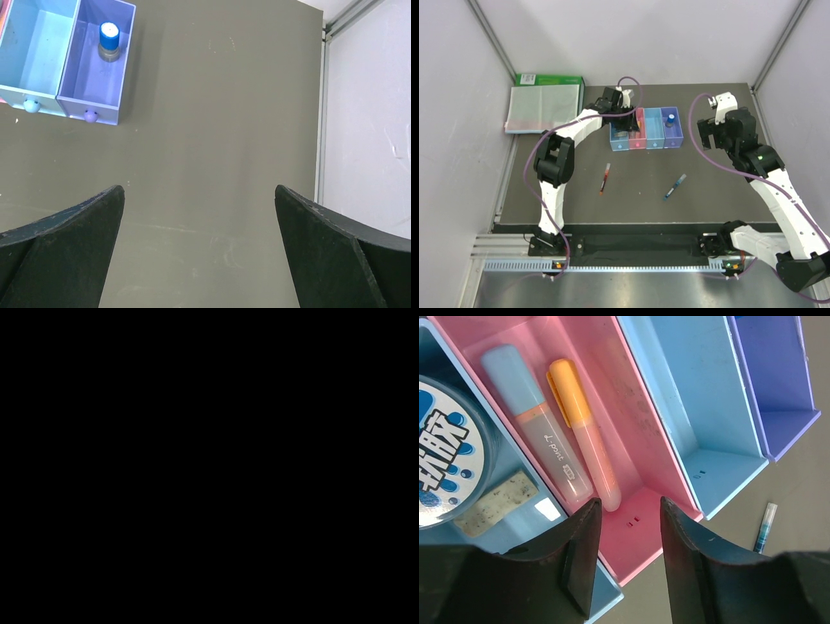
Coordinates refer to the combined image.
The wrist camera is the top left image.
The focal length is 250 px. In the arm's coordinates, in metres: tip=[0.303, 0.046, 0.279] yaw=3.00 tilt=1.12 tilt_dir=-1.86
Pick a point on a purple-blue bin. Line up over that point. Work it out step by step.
Purple-blue bin: pixel (83, 80)
Going straight down, the gripper lands at: (153, 205)
Error right in the picture: about -0.119 m
Error up in the picture: about 0.191 m
Picture right, in the arm's axes = (cos(yaw), sin(yaw)) = (cos(3.00), sin(3.00)) = (-0.990, 0.141)
Picture up, in the arm's axes = (-sin(yaw), cos(yaw)) = (-0.141, -0.990)
Move = error right * picture right + error up * picture up = -0.119 * (-0.990, 0.141) + 0.191 * (-0.141, -0.990) = (0.091, -0.206) m
Target = tip + move = (0.303, 0.046) + (0.091, -0.206) = (0.394, -0.160) m
Distance to move = sqrt(0.091^2 + (-0.206)^2) = 0.225 m
Lined up before moving (within 0.02 m)? 0.225 >= 0.02, so no
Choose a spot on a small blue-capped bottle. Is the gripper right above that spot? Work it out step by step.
Small blue-capped bottle: pixel (109, 40)
Going straight down, the gripper lands at: (153, 205)
Error right in the picture: about -0.082 m
Error up in the picture: about 0.229 m
Picture right, in the arm's axes = (cos(yaw), sin(yaw)) = (cos(3.00), sin(3.00)) = (-0.990, 0.141)
Picture up, in the arm's axes = (-sin(yaw), cos(yaw)) = (-0.141, -0.990)
Move = error right * picture right + error up * picture up = -0.082 * (-0.990, 0.141) + 0.229 * (-0.141, -0.990) = (0.049, -0.238) m
Target = tip + move = (0.303, 0.046) + (0.049, -0.238) = (0.352, -0.192) m
Distance to move = sqrt(0.049^2 + (-0.238)^2) = 0.243 m
Lined up (within 0.02 m)? 0.243 >= 0.02, so no
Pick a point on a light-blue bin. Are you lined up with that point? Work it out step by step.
Light-blue bin: pixel (35, 58)
Going straight down, the gripper lands at: (153, 205)
Error right in the picture: about -0.190 m
Error up in the picture: about 0.217 m
Picture right, in the arm's axes = (cos(yaw), sin(yaw)) = (cos(3.00), sin(3.00)) = (-0.990, 0.141)
Picture up, in the arm's axes = (-sin(yaw), cos(yaw)) = (-0.141, -0.990)
Move = error right * picture right + error up * picture up = -0.190 * (-0.990, 0.141) + 0.217 * (-0.141, -0.990) = (0.158, -0.242) m
Target = tip + move = (0.303, 0.046) + (0.158, -0.242) = (0.461, -0.196) m
Distance to move = sqrt(0.158^2 + (-0.242)^2) = 0.289 m
Lined up (within 0.02 m)? 0.289 >= 0.02, so no
